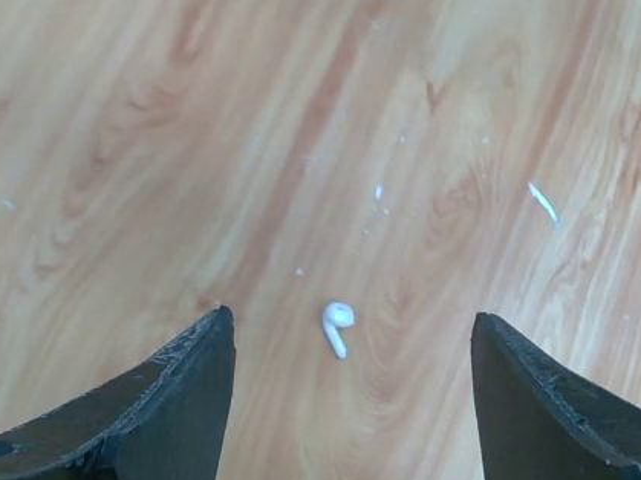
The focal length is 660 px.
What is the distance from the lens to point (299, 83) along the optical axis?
42.4 centimetres

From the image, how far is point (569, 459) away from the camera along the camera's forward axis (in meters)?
0.079

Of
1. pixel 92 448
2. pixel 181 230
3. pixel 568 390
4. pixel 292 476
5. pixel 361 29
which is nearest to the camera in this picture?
pixel 92 448

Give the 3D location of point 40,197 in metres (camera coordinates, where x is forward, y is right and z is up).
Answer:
(0.400, -0.165, 0.025)

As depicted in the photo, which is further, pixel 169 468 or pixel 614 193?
pixel 614 193

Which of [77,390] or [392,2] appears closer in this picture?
[77,390]

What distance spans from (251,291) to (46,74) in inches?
7.34

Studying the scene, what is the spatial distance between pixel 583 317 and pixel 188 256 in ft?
0.796

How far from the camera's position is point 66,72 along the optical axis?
0.419m

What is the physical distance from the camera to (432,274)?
0.400 metres

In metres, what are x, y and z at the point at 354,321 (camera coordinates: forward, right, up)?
(0.391, 0.020, -0.048)

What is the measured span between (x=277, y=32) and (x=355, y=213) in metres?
0.130

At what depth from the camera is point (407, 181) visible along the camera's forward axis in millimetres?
413

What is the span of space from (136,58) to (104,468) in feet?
1.276

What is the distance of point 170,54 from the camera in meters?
0.425

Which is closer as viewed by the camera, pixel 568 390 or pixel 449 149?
pixel 568 390

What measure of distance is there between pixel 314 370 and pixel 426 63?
211 mm

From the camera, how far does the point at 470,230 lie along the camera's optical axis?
1.337 feet

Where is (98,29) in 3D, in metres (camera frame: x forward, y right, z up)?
(0.426, -0.139, 0.133)

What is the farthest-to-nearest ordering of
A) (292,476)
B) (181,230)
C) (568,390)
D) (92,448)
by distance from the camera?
(181,230) > (292,476) > (568,390) > (92,448)

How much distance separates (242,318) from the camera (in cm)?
38.8

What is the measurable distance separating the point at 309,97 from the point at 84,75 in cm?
14.0

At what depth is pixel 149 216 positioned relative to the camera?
1.312 ft
